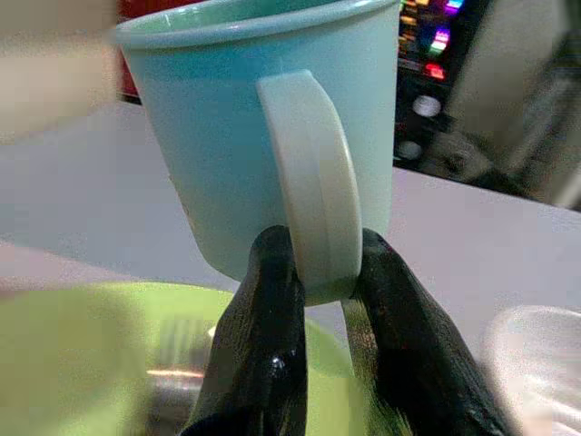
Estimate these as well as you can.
Calculate the distance from the spot at pixel (201, 203) to the spot at pixel (294, 237).
A) 8.9 centimetres B) 5.3 centimetres
Answer: B)
What's the depth to the spot at pixel (203, 322)?
A) 10.2 centimetres B) 4.7 centimetres C) 2.1 centimetres D) 22.1 centimetres
Answer: D)
Distance from camera to the spot at pixel (117, 341): does it exceed 30 centimetres?
A) No B) Yes
Answer: A)
Please tell me the depth of the spot at pixel (294, 237) as seen from the camera.
A) 7.0 centimetres B) 16.4 centimetres C) 4.6 centimetres D) 10.7 centimetres
Answer: A)
